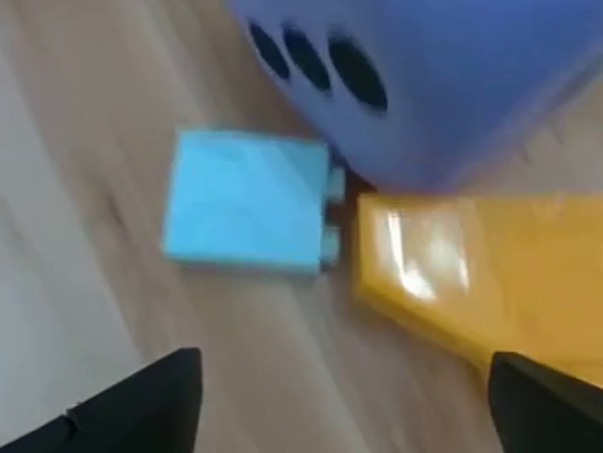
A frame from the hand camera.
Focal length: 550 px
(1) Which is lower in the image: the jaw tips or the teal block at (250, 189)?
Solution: The jaw tips.
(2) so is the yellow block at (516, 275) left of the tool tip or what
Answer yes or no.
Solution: No.
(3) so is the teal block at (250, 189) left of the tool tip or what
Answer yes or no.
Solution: Yes.
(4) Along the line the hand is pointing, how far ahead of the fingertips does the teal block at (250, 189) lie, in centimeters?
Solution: 4.0cm.
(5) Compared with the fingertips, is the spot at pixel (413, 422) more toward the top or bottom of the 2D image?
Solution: Bottom.
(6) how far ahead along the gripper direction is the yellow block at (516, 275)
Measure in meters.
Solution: 0.014m.
